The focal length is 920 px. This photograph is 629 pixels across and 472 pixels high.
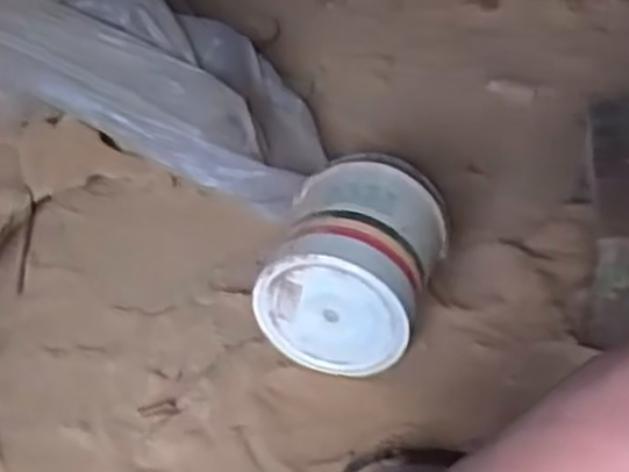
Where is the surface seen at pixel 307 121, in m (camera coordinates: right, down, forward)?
(-0.010, -0.177, 1.437)

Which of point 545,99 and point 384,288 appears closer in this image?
point 384,288

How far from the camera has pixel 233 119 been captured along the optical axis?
1.256 metres

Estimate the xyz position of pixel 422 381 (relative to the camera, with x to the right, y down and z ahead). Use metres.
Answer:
(0.120, 0.162, 1.012)

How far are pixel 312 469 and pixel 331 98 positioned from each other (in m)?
0.791

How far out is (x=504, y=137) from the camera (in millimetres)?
1476

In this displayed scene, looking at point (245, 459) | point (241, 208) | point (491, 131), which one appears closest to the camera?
point (245, 459)

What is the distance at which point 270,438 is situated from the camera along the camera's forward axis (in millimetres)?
972

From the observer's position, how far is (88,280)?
1186mm

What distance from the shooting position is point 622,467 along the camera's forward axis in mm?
317

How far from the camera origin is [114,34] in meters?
1.233

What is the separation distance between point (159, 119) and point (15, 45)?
0.199 metres

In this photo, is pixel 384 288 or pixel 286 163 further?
pixel 286 163

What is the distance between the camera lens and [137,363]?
41.83 inches

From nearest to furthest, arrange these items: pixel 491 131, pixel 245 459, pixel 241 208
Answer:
1. pixel 245 459
2. pixel 241 208
3. pixel 491 131

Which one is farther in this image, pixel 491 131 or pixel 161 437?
pixel 491 131

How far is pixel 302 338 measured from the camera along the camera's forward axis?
1042mm

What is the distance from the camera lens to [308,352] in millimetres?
1056

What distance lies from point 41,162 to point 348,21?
0.681m

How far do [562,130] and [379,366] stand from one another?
1.991 feet

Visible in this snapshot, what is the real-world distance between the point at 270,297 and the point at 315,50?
769mm

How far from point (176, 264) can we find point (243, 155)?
0.567 ft

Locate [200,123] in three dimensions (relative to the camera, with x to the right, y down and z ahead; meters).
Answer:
(-0.149, -0.148, 1.228)
